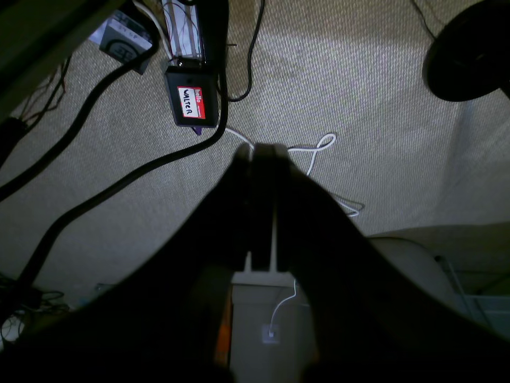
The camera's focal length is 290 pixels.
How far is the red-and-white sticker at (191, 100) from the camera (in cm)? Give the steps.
True size ≈ 7.3 cm
Endpoints: (189, 87), (195, 118)
Apparent size = √((195 − 189)² + (118 − 87)²) = 32 px
Depth = focal length × true size / apparent size = 290 × 7.3 / 32 = 66.2 cm
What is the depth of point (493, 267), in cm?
147.7
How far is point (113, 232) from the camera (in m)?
1.192
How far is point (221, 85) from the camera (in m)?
0.689
